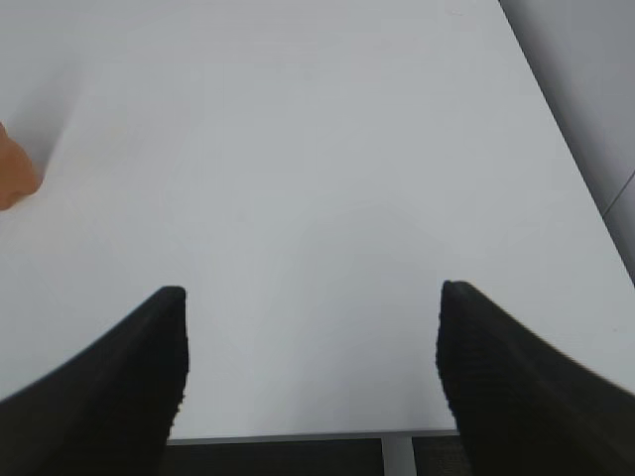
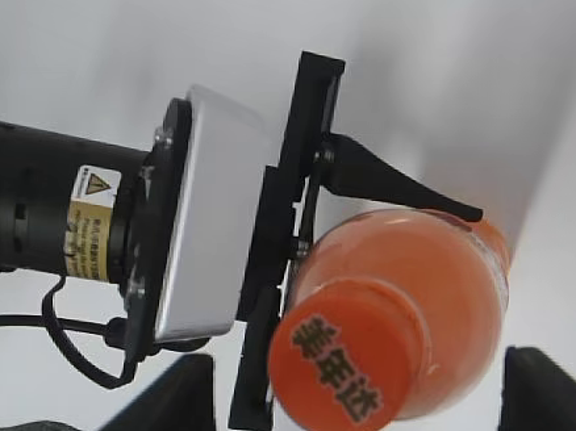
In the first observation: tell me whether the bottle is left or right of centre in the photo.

left

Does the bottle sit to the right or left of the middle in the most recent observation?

right

